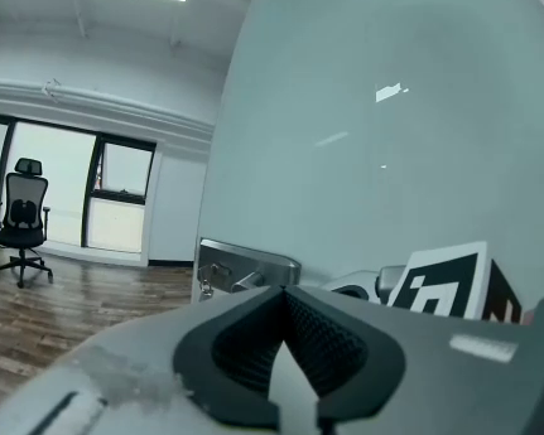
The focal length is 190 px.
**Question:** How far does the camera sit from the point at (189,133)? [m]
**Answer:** 2.47

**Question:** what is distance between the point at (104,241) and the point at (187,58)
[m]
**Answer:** 3.16

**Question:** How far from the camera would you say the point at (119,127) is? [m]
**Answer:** 2.15

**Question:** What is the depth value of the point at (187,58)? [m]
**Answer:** 2.21

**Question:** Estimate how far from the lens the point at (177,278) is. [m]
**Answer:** 2.39

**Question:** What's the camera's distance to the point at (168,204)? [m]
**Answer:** 2.59

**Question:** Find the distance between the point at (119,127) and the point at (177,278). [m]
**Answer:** 2.31

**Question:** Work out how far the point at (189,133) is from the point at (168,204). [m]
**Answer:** 1.10

